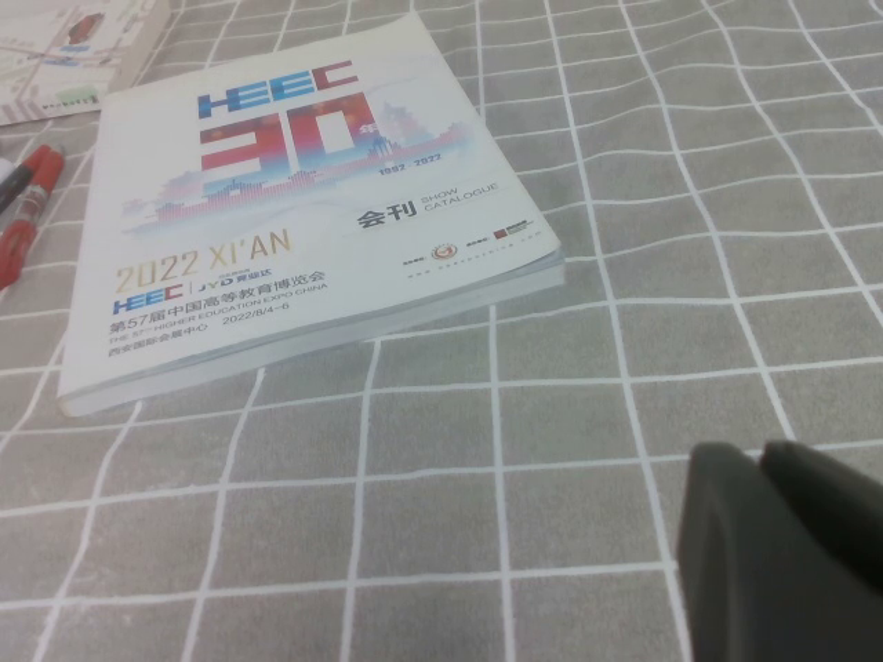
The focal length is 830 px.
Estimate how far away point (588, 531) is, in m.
0.249
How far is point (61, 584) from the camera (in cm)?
27.0
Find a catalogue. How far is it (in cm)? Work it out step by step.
Location: (291, 193)
Edges: (79, 261), (497, 146)
Size in pixels = √((497 − 79)² + (261 − 146)²) = 434 px
True size ≈ 20.2 cm
Distance = focal length × true size ÷ size in pixels = 830 × 20.2 ÷ 434 = 38.6 cm
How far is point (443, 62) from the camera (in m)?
0.475
